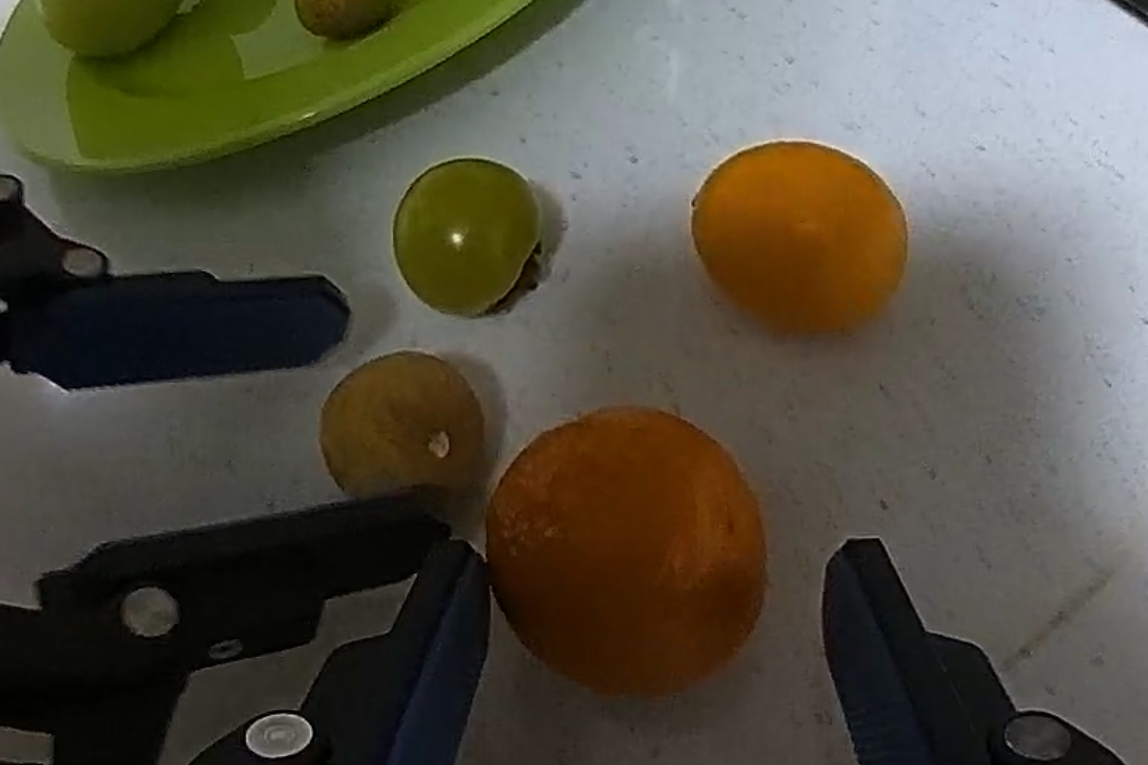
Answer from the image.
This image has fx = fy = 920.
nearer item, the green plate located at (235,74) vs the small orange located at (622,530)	The small orange
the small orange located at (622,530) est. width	1.4 inches
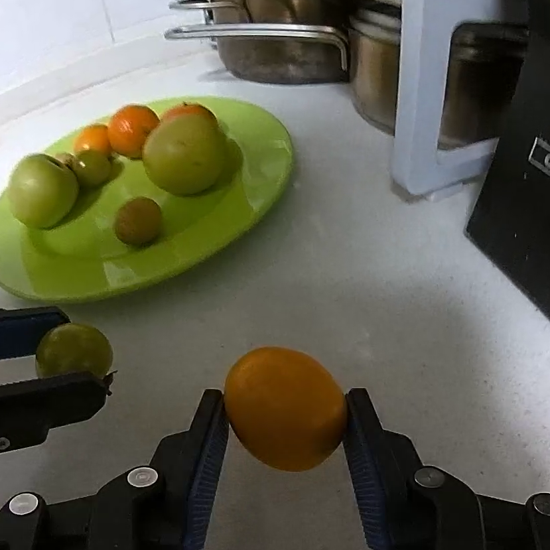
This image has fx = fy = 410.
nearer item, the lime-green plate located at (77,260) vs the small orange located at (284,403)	The small orange
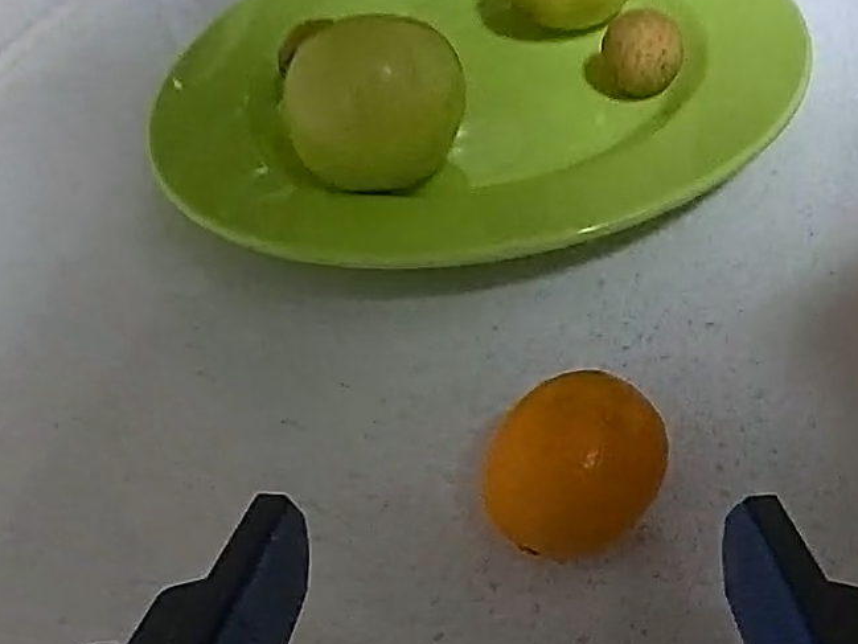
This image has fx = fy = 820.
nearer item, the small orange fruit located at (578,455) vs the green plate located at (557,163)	The small orange fruit
